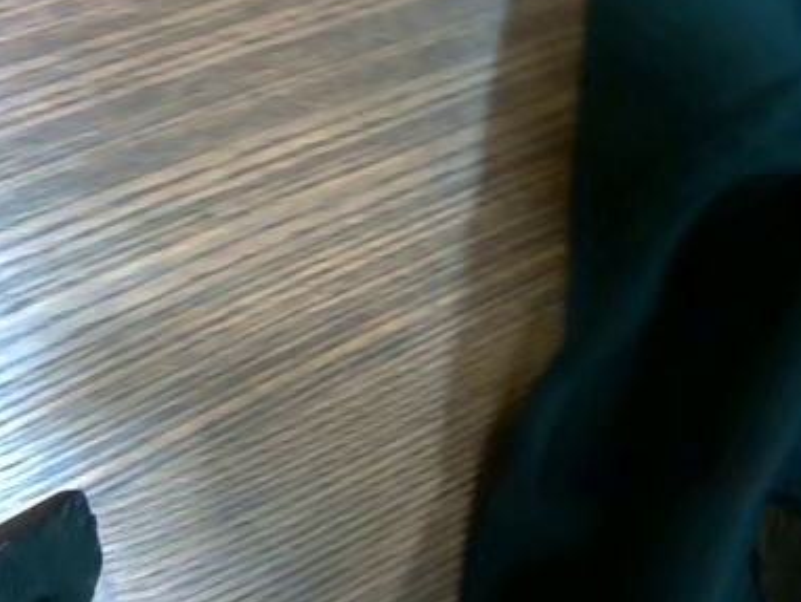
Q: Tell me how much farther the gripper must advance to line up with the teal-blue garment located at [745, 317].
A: 0.062 meters
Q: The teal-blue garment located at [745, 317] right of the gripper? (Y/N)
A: Y
